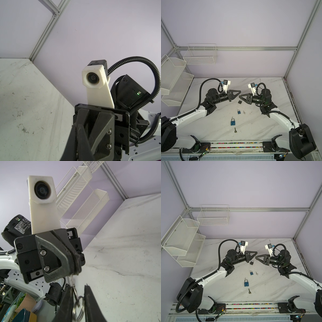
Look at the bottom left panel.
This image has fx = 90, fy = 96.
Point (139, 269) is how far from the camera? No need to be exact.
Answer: 34cm
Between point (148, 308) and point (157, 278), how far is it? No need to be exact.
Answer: 9cm
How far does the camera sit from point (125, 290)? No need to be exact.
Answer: 34cm
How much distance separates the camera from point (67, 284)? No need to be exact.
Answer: 56cm
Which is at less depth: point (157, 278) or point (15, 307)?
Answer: Point (157, 278)
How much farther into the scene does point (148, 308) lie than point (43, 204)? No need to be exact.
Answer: 13cm
